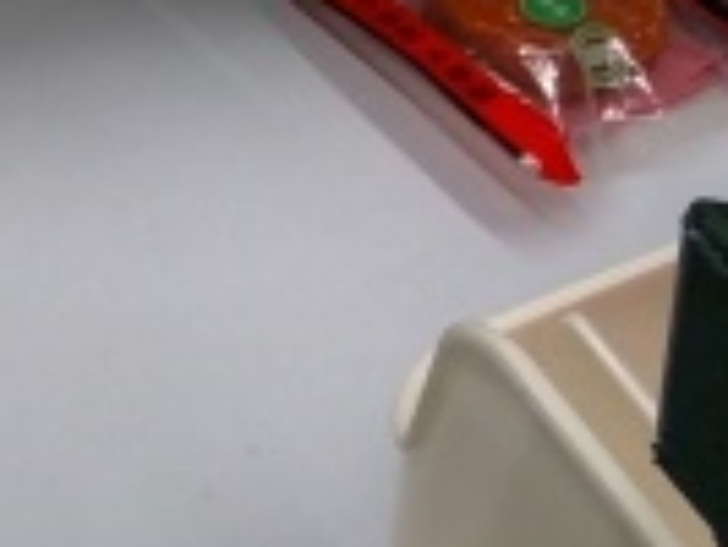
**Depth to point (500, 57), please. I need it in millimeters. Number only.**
317

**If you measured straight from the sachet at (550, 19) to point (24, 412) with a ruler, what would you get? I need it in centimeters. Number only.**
17.4

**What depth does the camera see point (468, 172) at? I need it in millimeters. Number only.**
303

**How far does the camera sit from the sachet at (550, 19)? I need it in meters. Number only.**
0.322

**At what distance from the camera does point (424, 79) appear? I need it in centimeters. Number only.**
31.7

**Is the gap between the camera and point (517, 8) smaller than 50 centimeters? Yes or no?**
Yes.

